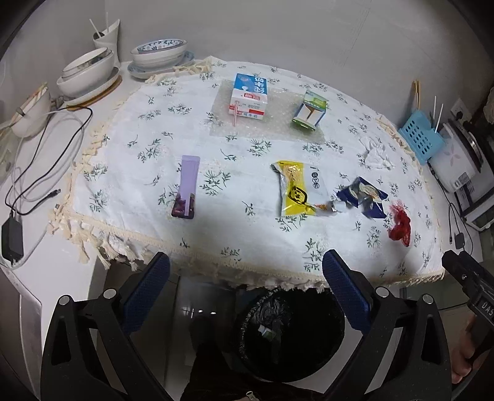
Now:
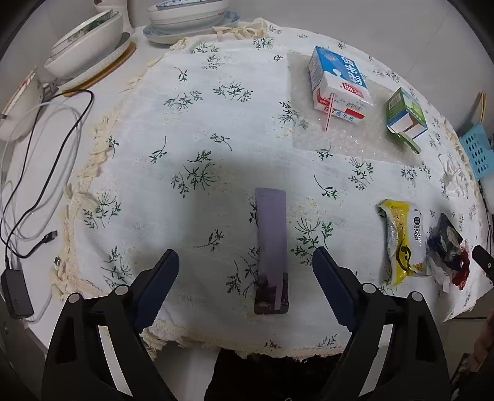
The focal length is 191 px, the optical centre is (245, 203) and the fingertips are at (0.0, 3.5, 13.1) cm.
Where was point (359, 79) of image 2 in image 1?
[262, 89]
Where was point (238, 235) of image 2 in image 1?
[169, 178]
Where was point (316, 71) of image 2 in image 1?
[232, 90]
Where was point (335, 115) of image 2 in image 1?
[243, 116]
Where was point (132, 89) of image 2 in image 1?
[119, 108]
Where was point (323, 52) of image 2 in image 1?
[240, 76]
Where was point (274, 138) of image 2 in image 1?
[198, 131]
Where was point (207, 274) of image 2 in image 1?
[149, 197]
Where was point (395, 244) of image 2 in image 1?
[286, 186]
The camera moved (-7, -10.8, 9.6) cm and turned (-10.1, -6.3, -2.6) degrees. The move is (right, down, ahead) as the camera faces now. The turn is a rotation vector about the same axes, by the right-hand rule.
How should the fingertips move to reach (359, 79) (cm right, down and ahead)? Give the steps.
Match in image 1: (262, 89)
Lens distortion: too large to triangulate
Depth ~ 17.3 cm
Right of the camera ~ 14.6 cm
Down from the camera ~ -15.8 cm
From the fingertips = (right, down, depth) - fingertips = (14.6, -15.8, 17.3) - (0.0, 3.5, 13.1) = (14.6, -19.3, 4.2) cm
Between the fingers? no
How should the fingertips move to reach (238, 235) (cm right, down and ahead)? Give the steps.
Match in image 1: (169, 178)
Lens distortion: small
With the camera's turn undone = (169, 178) rotated by (10.1, 6.3, 2.6) degrees = (192, 141)
Disparity in y = 141 - 235 = -94 px
Pixels from centre = 141 - 203 = -62 px
Depth = (focal length * move down - pixels from centre * move ahead) / disparity = (191 * (-10.8) - (-62) * 9.6) / (-94) = (-2062.8 - (-595.2)) / (-94) = -1467.6 / (-94) = 15.6 cm
Right of the camera = (x - centre x) * depth / focal length = (238 - 245) * 15.6 / 191 = -0.6 cm
Down from the camera = (y - centre y) * depth / focal length = (235 - 203) * 15.6 / 191 = 2.6 cm
From the fingertips = (right, down, depth) - fingertips = (-0.6, 2.6, 15.6) - (0.0, 3.5, 13.1) = (-0.6, -0.9, 2.5) cm
Between the fingers? no
